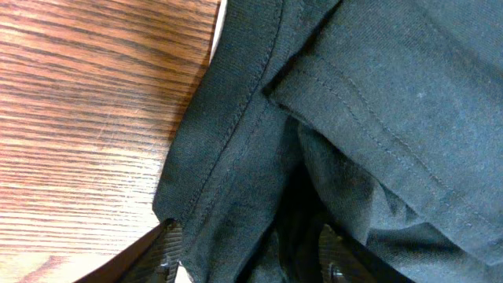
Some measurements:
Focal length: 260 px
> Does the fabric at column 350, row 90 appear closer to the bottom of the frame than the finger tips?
no
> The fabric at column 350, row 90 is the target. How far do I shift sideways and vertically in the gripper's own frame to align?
right by 37mm / up by 48mm
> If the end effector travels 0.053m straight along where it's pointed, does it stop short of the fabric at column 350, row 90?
no
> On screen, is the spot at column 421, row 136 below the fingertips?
no
